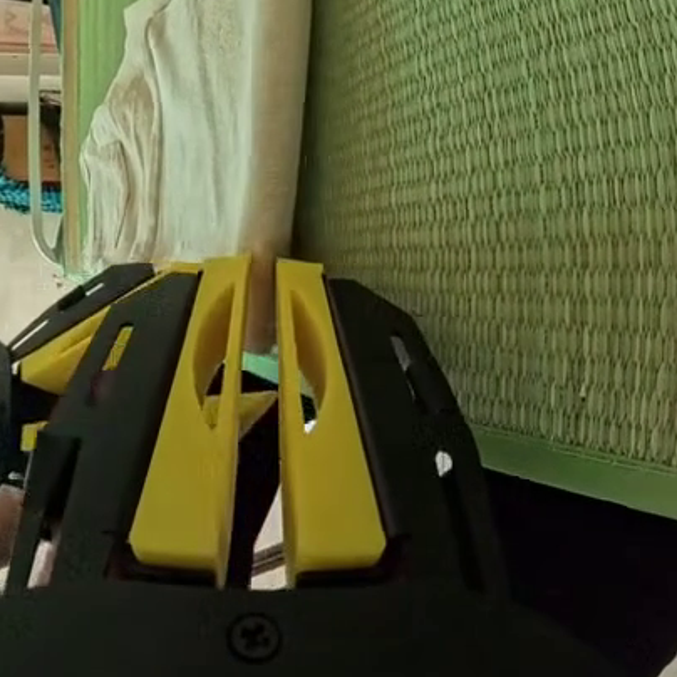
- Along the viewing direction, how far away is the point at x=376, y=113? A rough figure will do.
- Its depth is about 15 centimeters.
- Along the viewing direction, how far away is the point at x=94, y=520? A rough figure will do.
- Its depth is about 6 centimeters.
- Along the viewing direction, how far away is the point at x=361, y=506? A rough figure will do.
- Its depth is about 7 centimeters.
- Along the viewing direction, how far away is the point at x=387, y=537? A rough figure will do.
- Its depth is about 7 centimeters.
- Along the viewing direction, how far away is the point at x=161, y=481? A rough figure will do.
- Its depth is about 7 centimeters.
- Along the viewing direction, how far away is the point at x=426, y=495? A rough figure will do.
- Its depth is about 7 centimeters.
